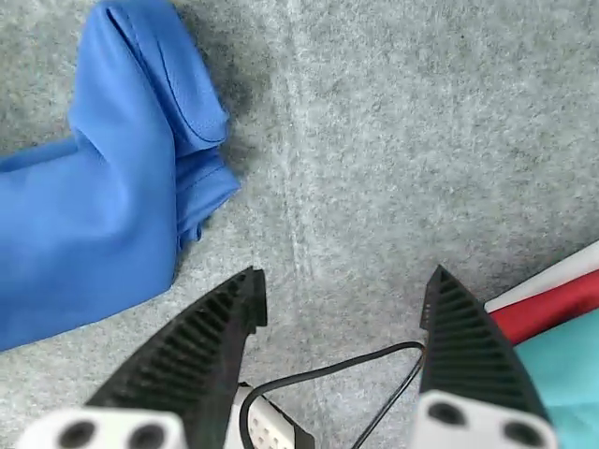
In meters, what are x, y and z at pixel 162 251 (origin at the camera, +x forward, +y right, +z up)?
(0.216, -0.067, -0.016)

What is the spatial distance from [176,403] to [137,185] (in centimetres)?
12.3

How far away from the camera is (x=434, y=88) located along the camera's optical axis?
0.645ft

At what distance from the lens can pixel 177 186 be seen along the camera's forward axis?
21.1 cm

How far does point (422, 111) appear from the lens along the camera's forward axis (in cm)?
20.1

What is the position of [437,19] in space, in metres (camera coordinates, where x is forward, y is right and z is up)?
(0.184, 0.062, 0.086)

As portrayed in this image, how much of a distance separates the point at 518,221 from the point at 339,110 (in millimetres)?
111

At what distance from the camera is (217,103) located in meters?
0.182

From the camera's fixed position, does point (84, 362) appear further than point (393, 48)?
Yes

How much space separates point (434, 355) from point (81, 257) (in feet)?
0.569

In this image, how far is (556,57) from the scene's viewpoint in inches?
7.45

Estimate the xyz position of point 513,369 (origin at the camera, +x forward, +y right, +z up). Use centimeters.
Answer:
(8.5, 4.4, -3.0)

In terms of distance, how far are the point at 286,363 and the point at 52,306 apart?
0.136 m

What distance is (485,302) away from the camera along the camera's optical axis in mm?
244

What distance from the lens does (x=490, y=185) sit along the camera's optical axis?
216 mm

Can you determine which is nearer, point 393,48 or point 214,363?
point 214,363

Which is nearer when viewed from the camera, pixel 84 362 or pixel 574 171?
pixel 574 171

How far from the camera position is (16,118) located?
0.692ft

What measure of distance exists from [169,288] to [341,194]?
0.370 ft

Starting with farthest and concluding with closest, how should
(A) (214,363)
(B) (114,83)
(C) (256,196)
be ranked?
(C) (256,196) → (B) (114,83) → (A) (214,363)

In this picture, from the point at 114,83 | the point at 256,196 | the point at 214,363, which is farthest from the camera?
the point at 256,196

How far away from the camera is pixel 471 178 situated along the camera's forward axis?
21.4 centimetres

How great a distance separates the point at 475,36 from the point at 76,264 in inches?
8.34
